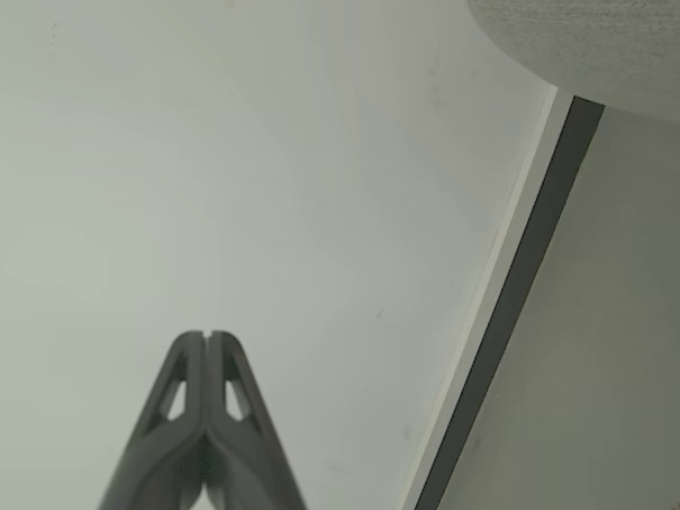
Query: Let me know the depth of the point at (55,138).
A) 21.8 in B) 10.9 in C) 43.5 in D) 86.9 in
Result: A) 21.8 in
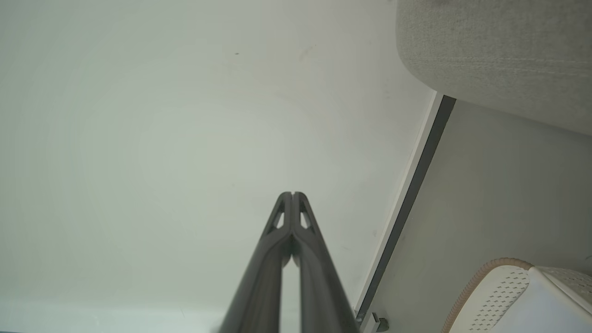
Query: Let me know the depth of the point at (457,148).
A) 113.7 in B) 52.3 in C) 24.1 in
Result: C) 24.1 in
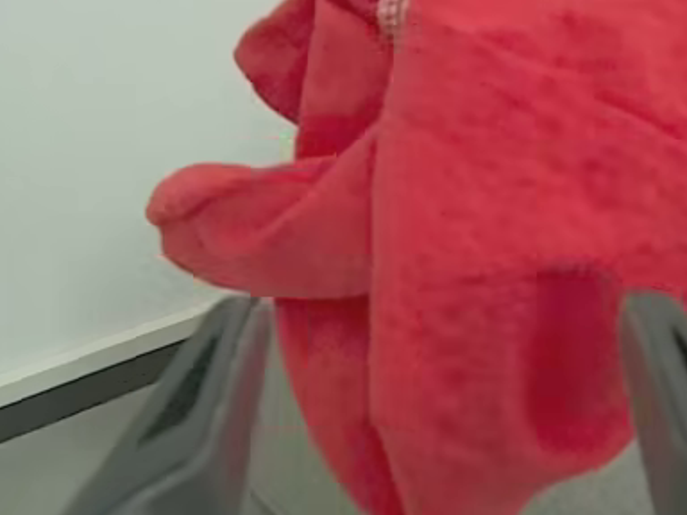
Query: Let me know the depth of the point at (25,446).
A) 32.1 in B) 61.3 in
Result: A) 32.1 in
